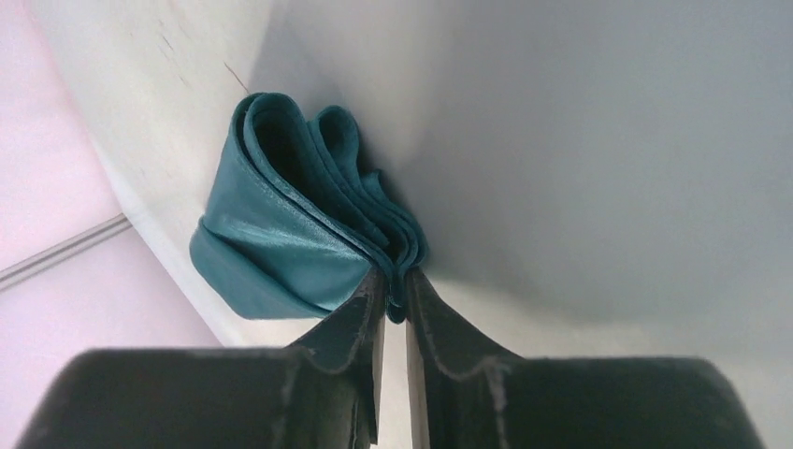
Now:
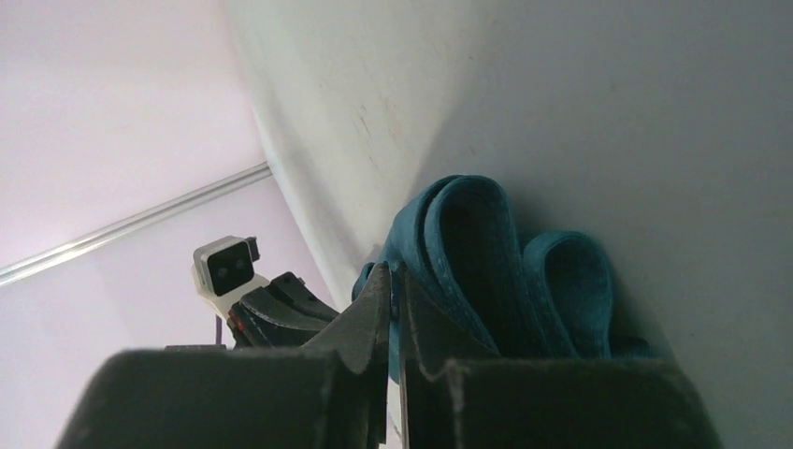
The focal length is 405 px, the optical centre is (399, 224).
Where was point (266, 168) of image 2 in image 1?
[123, 220]
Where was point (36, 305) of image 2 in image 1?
out of view
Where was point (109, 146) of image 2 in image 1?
out of view
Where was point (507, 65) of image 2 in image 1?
out of view
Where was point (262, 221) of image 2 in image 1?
[126, 278]
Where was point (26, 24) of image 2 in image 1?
out of view
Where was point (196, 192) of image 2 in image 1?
[37, 258]
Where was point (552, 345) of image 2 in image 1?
moved
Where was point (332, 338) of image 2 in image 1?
on the gripper
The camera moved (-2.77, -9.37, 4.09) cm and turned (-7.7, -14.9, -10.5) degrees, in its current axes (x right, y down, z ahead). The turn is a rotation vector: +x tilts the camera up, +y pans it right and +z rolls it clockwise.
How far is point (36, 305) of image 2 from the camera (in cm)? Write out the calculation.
Match in image 1: out of view, so can't triangulate
Depth by eye ≈ 87.1 cm
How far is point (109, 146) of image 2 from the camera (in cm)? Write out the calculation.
Match in image 1: out of view, so can't triangulate
Depth by eye ≈ 59.0 cm
